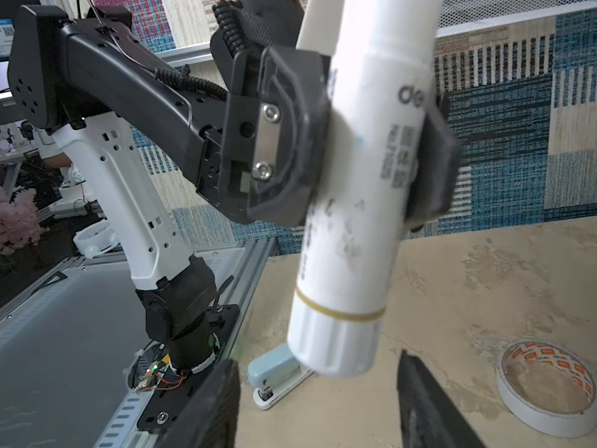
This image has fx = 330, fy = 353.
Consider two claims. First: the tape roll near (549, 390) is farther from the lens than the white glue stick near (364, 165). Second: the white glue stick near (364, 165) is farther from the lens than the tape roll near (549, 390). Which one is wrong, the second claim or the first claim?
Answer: The second claim
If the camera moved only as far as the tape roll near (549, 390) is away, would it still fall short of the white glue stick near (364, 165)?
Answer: No
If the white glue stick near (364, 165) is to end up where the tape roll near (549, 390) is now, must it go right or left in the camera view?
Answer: Right
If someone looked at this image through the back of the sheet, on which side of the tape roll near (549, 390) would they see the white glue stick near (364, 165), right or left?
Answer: Right
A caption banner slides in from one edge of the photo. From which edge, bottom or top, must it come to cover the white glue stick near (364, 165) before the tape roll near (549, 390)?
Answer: Top
